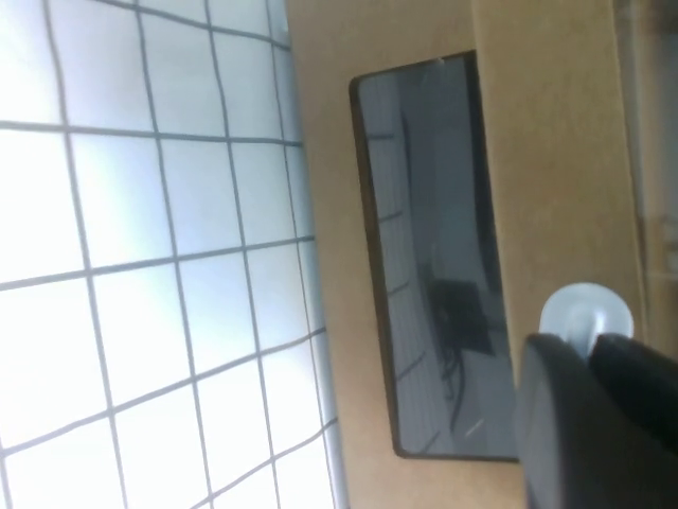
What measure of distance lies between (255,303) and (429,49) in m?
0.134

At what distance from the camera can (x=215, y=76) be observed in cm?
27.5

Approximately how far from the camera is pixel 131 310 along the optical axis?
0.230 m

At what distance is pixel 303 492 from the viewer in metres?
0.305

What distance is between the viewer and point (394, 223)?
11.55 inches

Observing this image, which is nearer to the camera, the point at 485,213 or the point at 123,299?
the point at 123,299

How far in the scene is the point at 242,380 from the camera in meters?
0.275

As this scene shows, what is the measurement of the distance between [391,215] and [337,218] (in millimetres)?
28

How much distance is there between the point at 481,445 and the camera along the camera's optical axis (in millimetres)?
285

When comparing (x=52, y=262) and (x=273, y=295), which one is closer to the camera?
(x=52, y=262)

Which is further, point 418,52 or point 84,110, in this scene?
point 418,52

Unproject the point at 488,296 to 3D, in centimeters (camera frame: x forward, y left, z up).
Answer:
(27.8, -6.9, -1.5)

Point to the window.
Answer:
[434,243]

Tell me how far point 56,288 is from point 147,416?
0.058 meters

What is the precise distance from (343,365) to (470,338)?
65 mm

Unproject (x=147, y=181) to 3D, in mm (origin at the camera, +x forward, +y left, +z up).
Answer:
(240, 68, 30)

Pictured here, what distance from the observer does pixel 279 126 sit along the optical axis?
309 millimetres

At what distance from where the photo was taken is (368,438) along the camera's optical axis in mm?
310
